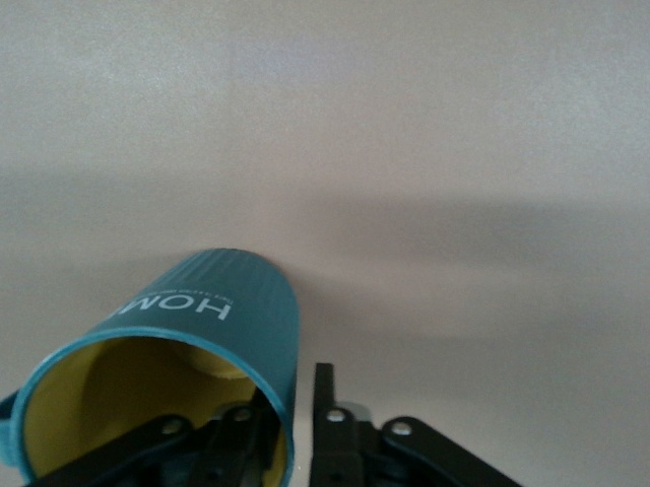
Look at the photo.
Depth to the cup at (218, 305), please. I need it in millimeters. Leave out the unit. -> 135
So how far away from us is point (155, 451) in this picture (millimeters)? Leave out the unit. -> 101
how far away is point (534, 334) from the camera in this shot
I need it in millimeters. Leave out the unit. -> 209
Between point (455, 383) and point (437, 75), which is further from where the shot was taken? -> point (455, 383)
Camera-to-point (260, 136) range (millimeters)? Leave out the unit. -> 185
